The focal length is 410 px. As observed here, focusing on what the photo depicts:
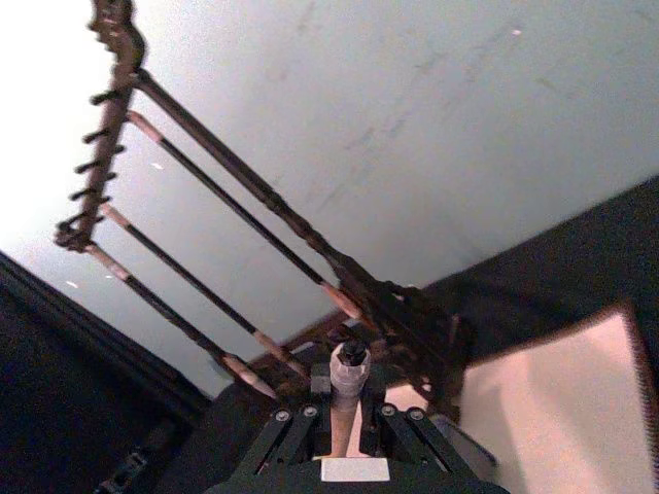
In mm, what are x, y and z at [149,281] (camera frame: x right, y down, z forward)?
(-356, 69, 811)

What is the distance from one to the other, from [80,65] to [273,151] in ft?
0.911

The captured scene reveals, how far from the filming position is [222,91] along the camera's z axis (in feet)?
1.423

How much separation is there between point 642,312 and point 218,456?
2.175ft

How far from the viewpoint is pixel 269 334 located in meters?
0.747

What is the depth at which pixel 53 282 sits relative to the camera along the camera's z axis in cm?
104.5

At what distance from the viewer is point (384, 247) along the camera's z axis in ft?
1.596

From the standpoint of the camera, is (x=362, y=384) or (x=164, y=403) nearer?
(x=362, y=384)

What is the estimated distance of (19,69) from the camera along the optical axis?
0.555m

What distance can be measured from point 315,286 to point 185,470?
50.1 cm

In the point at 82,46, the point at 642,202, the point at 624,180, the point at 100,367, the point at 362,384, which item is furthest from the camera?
the point at 100,367

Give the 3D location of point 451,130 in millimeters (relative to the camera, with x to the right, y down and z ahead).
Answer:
(111, -105, 360)

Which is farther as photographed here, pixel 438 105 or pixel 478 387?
pixel 438 105

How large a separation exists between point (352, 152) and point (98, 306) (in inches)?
34.99

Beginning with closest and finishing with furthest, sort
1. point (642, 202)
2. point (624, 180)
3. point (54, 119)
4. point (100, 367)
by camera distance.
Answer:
point (642, 202) → point (624, 180) → point (54, 119) → point (100, 367)

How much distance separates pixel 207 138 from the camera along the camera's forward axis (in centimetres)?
27.8

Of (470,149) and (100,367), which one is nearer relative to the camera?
(470,149)

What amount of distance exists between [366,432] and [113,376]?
1094 millimetres

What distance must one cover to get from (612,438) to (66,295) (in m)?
1.197

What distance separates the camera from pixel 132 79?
27.1 cm

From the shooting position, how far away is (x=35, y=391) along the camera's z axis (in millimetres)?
940

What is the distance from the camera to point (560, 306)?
0.938ft

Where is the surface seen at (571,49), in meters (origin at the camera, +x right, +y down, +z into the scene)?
(0.174, -0.141, 0.286)
